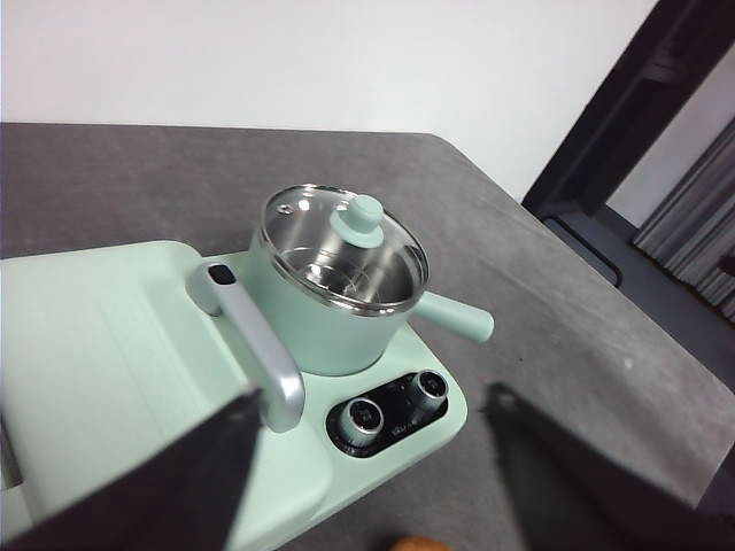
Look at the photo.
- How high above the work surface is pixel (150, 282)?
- 0.089 m
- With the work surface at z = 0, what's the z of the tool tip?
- 0.304 m
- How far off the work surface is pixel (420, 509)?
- 0.000 m
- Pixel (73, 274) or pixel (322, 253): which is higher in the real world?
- pixel (322, 253)
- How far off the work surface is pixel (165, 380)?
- 0.090 m
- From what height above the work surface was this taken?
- 0.397 m
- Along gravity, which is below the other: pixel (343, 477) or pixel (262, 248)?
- pixel (343, 477)
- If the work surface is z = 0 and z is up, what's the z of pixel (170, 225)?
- 0.000 m
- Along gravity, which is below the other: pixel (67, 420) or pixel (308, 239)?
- pixel (67, 420)
